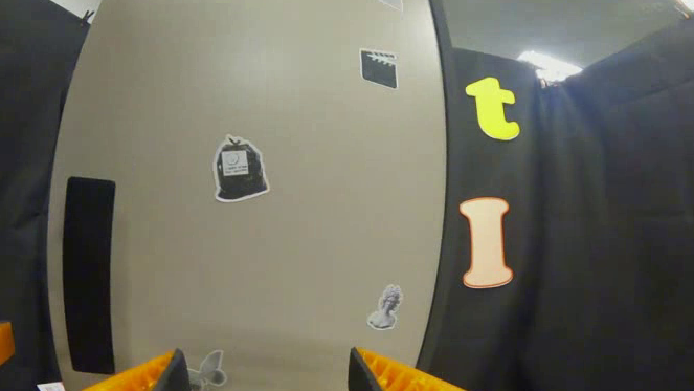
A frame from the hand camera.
Q: How far from the camera would you say pixel [217, 37] is?
A: 7.8 inches
Q: Which object lies further away from the lens, pixel [293, 309] or pixel [226, 240]?
A: pixel [293, 309]
Q: Identify the one closer to the camera: pixel [177, 88] or pixel [264, 136].
A: pixel [177, 88]
Q: Camera distance of pixel [162, 295]?
A: 6.7 inches
Q: Looking at this photo, what's the depth of pixel [213, 34]?
A: 7.7 inches
Q: What is the true 3D distance from pixel [162, 295] to pixel [293, 309]?
A: 3.8 inches
